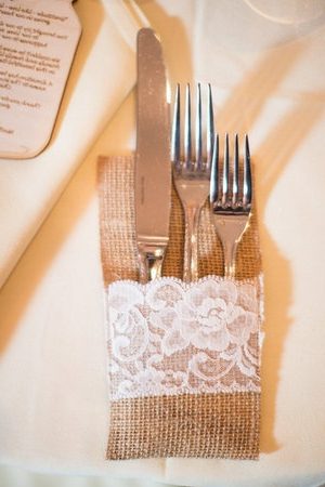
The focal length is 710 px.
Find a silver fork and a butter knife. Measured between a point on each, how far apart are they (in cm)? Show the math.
Silver fork: pixel (191, 172), depth ≈ 47.9 cm
Butter knife: pixel (151, 158), depth ≈ 47.3 cm
Difference in the image plane ≈ 2.8 cm
Depth difference = 47.9 - 47.3 = 0.6 cm
Total distance = sqrt(difference in the image plane^2 + depth difference^2) = sqrt(2.8^2 + 0.6^2) = 2.9 cm
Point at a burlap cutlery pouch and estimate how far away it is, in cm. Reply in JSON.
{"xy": [179, 337], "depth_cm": 43.3}
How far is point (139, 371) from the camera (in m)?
0.431
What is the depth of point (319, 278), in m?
0.480
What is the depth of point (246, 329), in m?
0.438
